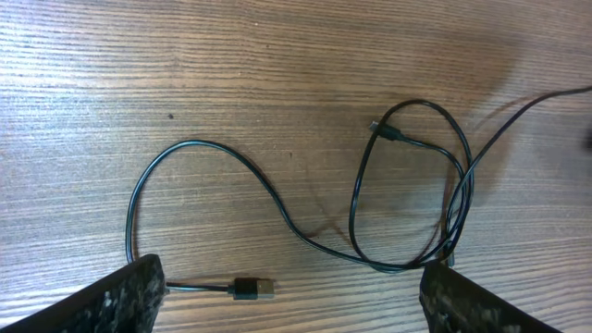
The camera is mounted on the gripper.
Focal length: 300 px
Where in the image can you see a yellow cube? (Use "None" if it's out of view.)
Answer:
None
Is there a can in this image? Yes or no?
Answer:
no
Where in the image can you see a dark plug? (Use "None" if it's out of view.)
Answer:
252,289
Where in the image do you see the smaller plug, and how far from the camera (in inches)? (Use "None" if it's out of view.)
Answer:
376,127, 9 in
